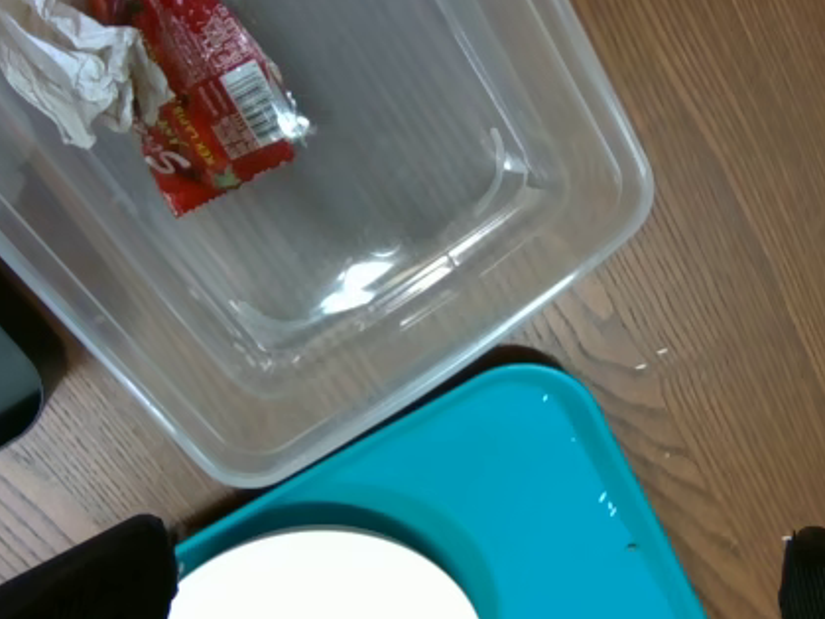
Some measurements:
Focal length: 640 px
> What's the tool-frame vertical offset between the gripper's line and the red wrapper? Round it.
Offset is 3 cm up.
> Work out how far the red wrapper is from the camera's viewpoint. Round it.
Its depth is about 27 cm.
> Can you see if the red wrapper is left of the fingertips?
yes
